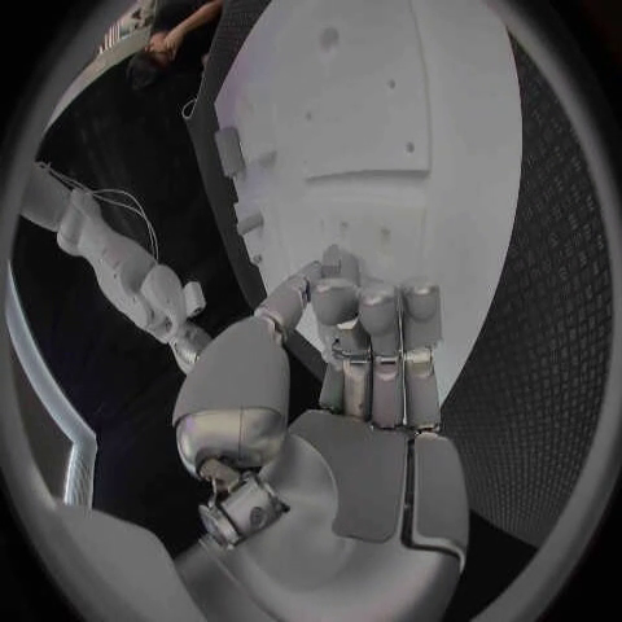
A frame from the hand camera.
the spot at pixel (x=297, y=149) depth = 13.6 centimeters
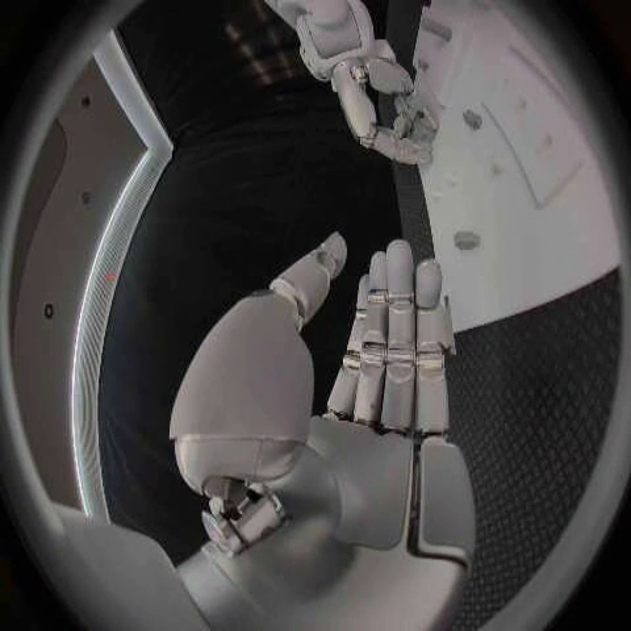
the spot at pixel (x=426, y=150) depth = 19.9 centimeters
